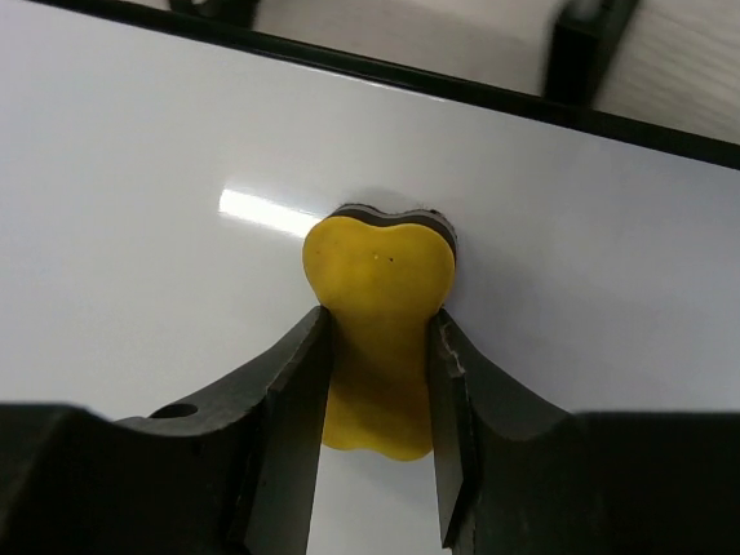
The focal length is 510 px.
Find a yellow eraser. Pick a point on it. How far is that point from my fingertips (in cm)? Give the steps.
Where the fingertips would meet: pixel (381, 320), depth ≈ 14.9 cm
Yellow eraser: pixel (377, 263), depth ≈ 13.0 cm
Ahead = object depth − fingertip depth = 13.0 − 14.9 = -1.9 cm
Right of the fingertips ≈ 0.0 cm
Down from the fingertips ≈ -1.7 cm
Distance = √(ahead² + right² + down²) = √((-1.9)² + 0.0² + (-1.7)²) = 2.5 cm
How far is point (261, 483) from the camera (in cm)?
7.7
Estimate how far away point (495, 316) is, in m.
0.186
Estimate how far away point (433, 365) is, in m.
0.125
